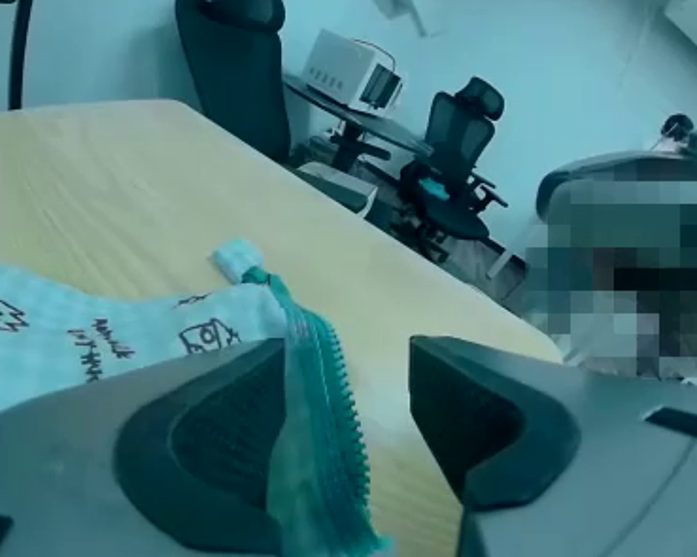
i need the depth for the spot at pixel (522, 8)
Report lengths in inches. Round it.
61 inches
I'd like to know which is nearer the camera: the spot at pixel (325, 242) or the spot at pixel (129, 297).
The spot at pixel (129, 297)
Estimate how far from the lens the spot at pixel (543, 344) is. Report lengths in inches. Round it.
11 inches
